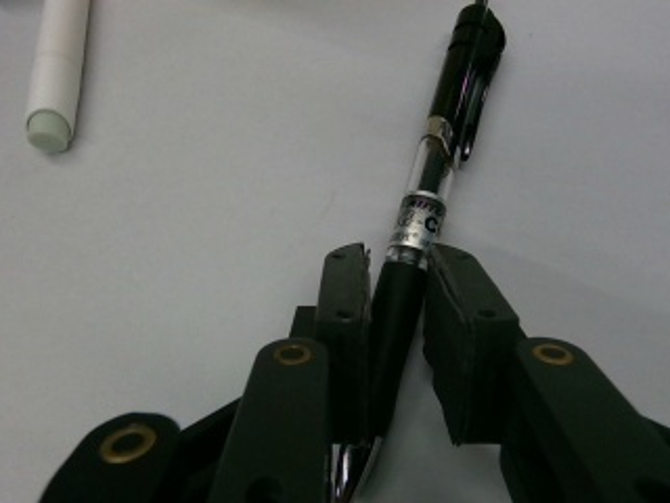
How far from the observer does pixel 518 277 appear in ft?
0.367

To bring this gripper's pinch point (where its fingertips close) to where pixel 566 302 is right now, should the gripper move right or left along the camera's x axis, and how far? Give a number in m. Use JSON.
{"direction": "right", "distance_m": 0.042}

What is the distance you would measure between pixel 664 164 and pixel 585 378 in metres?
0.089

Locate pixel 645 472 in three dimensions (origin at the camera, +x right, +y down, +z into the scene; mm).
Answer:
(33, 23, 46)

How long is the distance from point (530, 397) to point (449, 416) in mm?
22

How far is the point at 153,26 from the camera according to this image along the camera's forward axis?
0.527 ft

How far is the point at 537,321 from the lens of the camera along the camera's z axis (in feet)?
0.351

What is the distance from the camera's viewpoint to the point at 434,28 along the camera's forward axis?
14.6 cm

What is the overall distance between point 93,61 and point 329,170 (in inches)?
3.72

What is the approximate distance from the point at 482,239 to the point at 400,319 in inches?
1.59

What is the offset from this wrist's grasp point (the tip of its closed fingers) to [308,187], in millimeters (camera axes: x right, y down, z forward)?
(-22, -26, 17)

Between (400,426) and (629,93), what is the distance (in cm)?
11.5

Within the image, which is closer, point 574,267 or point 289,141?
point 574,267

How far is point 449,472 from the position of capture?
0.319ft

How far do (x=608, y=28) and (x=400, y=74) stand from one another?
6.7cm

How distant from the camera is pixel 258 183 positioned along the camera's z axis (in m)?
0.131

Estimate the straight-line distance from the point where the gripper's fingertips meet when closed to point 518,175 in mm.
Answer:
48

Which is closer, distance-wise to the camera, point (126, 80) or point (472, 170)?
point (472, 170)

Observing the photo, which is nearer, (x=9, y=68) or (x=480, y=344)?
(x=480, y=344)

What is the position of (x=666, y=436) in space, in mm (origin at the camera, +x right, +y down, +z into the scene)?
(44, 25, 58)

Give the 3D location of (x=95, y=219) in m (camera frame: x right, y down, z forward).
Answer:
(-0.069, -0.009, 0.133)

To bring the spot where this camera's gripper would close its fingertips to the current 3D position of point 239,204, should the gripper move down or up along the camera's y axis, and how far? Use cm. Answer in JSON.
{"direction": "up", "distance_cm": 2.2}

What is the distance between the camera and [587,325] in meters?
0.105

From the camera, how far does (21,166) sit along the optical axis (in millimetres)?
144

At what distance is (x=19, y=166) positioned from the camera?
0.471 feet

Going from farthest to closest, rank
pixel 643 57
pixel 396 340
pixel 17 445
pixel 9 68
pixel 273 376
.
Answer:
pixel 9 68 → pixel 643 57 → pixel 17 445 → pixel 396 340 → pixel 273 376

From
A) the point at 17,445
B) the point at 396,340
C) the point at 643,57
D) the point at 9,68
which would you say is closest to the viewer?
the point at 396,340
